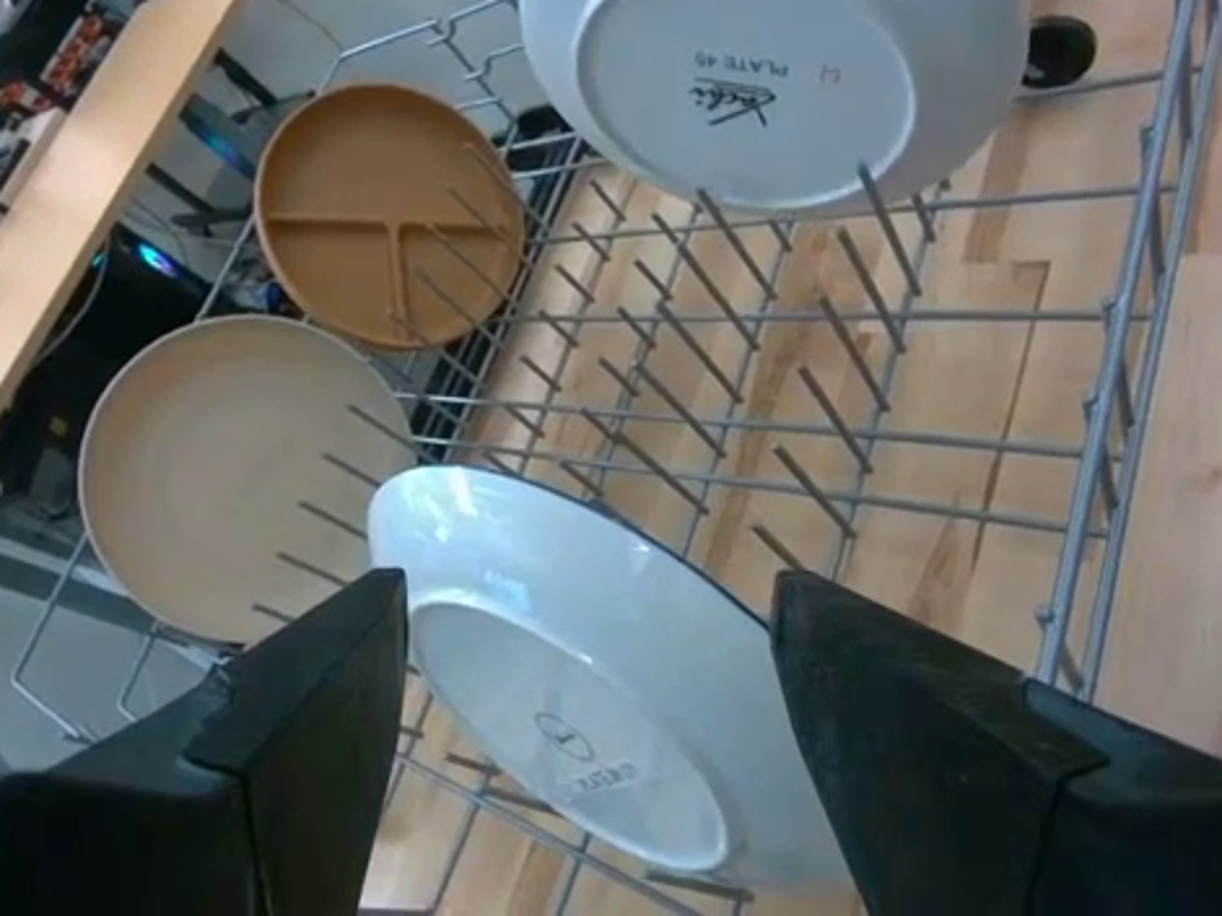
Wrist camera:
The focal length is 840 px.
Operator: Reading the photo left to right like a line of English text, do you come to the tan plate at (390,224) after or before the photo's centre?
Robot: Before.
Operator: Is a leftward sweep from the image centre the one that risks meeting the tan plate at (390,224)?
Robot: Yes.
